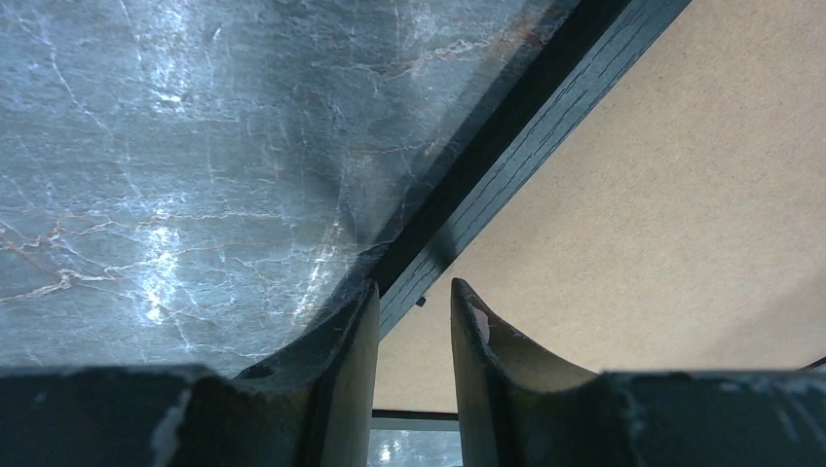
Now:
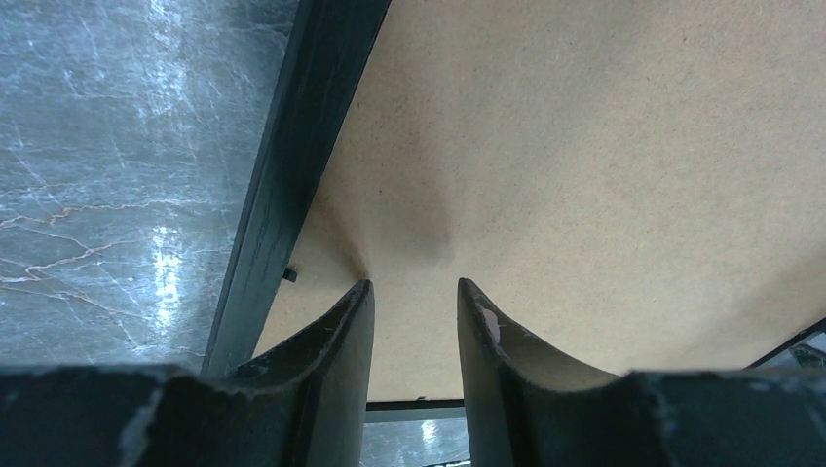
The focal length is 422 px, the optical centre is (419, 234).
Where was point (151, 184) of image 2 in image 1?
[233, 198]
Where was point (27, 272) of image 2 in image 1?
[105, 272]
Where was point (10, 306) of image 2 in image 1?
[82, 302]
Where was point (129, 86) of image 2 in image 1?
[233, 111]
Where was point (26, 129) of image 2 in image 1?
[136, 146]
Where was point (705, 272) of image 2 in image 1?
[717, 302]
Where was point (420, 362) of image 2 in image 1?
[444, 371]
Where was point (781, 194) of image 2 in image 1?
[797, 234]
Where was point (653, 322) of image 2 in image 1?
[662, 345]
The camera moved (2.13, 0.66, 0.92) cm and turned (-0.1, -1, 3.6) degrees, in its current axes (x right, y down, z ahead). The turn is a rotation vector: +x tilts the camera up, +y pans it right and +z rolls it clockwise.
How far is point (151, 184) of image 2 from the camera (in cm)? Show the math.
Same point in image 1: (233, 198)
Lens distortion: small
Corrected for the turn = (233, 198) rotated by (0.1, 1, -3.6) degrees = (240, 209)
Parallax in x = 240 - 151 = 89 px
Pixels from centre = 240 - 419 = -179 px
Depth = (focal length * move right - pixels from centre * move ahead) / parallax = (422 * 2.13 - (-179) * 0.92) / 89 = (898.86 - (-164.68)) / 89 = 1063.54 / 89 = 11.9 cm
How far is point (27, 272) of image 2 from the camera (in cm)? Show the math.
Same point in image 1: (105, 272)
Lens distortion: small
Corrected for the turn = (105, 272) rotated by (0.1, 1, -3.6) degrees = (119, 290)
Parallax in x = 119 - 27 = 92 px
Pixels from centre = 119 - 419 = -300 px
Depth = (focal length * move right - pixels from centre * move ahead) / parallax = (422 * 2.13 - (-300) * 0.92) / 92 = (898.86 - (-276)) / 92 = 1174.86 / 92 = 12.8 cm
